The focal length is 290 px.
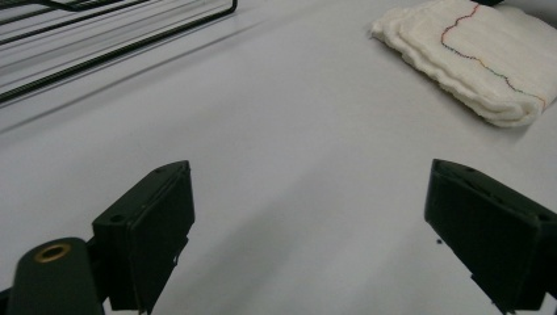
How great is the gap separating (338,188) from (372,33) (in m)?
0.16

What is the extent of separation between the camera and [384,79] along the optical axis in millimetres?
222

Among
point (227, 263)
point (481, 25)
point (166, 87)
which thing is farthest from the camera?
point (481, 25)

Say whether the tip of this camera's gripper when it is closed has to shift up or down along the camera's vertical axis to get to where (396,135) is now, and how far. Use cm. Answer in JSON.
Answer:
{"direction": "up", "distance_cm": 2.2}

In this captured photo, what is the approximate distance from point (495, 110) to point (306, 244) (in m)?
0.17

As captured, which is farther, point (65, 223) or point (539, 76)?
point (539, 76)

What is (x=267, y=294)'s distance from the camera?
0.431 feet

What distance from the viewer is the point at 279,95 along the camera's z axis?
20.2cm

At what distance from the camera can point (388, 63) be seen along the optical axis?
233 millimetres

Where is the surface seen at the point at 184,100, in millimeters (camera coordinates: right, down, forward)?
(-63, -38, 191)

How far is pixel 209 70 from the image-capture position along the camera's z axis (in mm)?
209

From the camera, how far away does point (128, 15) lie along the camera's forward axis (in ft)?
0.77

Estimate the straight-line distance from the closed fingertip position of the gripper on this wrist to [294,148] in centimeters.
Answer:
6.5

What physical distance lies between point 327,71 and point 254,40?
67 millimetres

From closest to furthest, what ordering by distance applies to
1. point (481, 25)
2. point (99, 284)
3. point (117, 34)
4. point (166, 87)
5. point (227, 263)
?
point (99, 284)
point (227, 263)
point (166, 87)
point (117, 34)
point (481, 25)

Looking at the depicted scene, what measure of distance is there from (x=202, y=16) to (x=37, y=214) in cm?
19.0

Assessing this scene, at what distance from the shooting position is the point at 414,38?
0.809 feet

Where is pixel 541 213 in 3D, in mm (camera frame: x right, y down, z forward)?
(57, 12, 62)

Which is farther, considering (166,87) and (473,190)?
(166,87)

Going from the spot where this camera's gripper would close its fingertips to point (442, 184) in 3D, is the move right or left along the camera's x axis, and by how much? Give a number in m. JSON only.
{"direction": "right", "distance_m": 0.039}

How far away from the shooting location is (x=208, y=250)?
0.14 m

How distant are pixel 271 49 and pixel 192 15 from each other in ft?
0.26

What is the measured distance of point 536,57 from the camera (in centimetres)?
25.8

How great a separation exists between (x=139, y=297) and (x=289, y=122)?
0.14m

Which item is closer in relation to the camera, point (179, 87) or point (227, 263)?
point (227, 263)

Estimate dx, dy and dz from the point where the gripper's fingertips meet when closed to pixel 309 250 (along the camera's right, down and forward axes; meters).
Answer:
(0.006, 0.039, 0.031)

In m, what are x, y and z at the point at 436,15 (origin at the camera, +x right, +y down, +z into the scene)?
(0.154, -0.140, 0.277)
